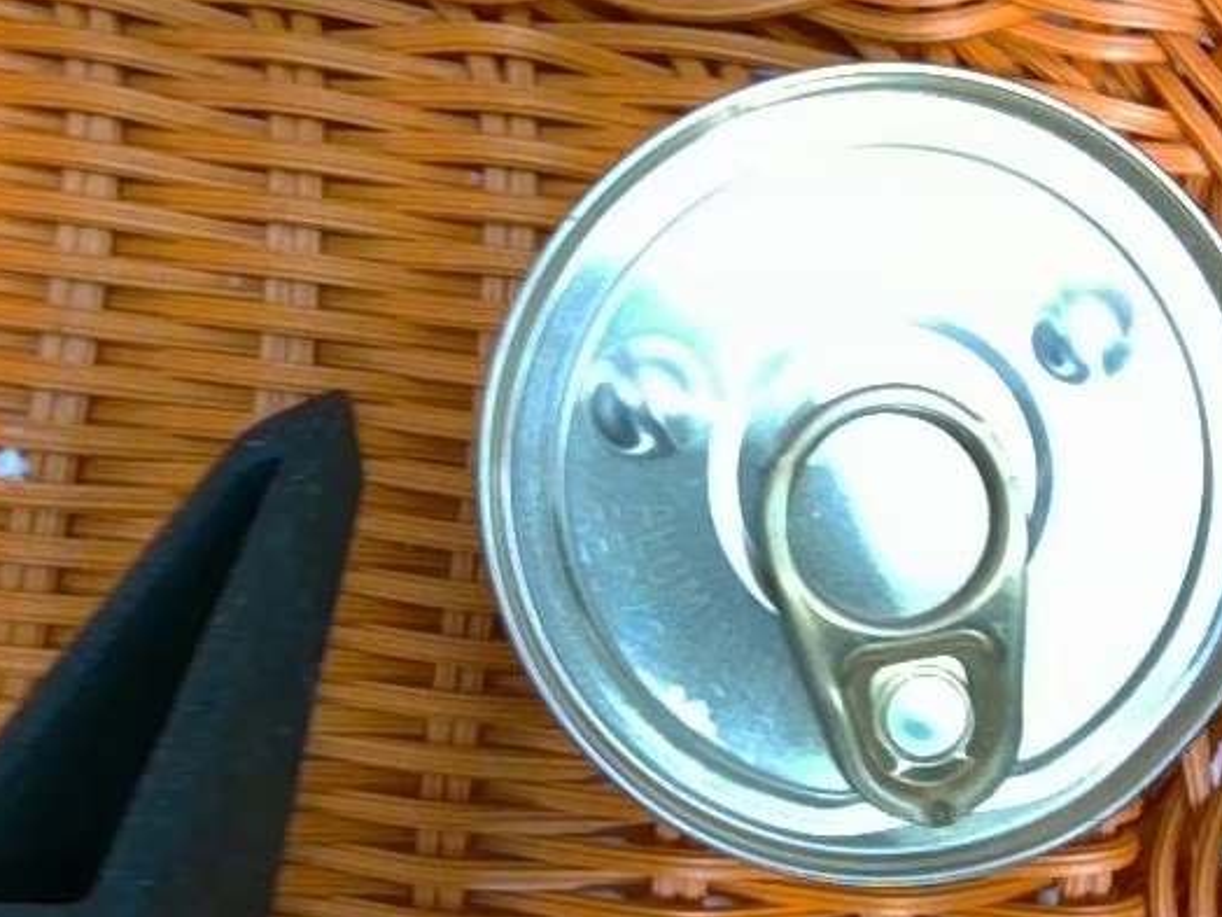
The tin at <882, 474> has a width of 6.5 cm.
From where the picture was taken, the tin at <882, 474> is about 12.2 cm away.
